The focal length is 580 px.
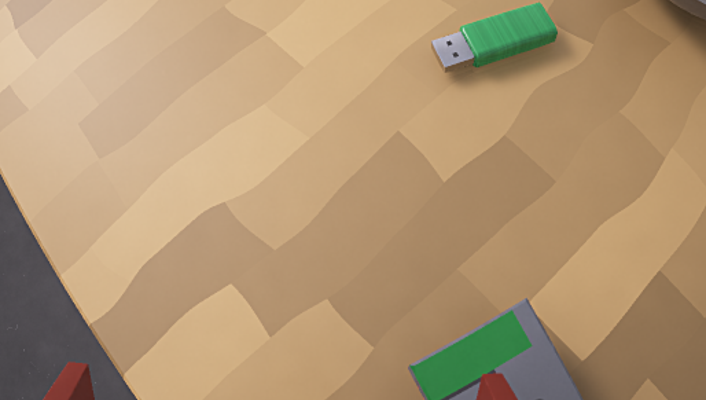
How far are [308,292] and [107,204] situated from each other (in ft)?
0.268

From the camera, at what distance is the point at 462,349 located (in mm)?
148

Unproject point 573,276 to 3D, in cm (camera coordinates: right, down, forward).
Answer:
(7.1, 2.5, 17.7)

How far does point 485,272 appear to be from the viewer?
180 millimetres

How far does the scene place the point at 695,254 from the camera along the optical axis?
0.175m

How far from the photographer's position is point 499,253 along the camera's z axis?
0.595 feet

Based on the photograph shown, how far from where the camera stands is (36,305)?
100.9 cm

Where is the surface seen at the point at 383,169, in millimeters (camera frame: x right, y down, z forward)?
(10, -10, 194)

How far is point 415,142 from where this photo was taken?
196 millimetres

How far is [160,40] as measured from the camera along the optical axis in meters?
0.220

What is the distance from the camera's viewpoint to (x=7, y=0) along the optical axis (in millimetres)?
239
